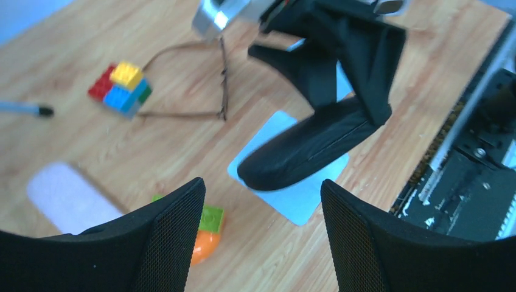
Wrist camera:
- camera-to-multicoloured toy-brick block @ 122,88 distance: 397 millimetres.
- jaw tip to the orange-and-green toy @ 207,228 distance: 210 millimetres.
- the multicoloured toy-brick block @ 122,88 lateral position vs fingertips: Left 218 millimetres.
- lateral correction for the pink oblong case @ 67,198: Left.
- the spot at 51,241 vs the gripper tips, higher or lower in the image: Lower.
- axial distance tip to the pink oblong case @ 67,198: 80 millimetres.
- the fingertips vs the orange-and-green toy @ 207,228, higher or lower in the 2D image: Higher.
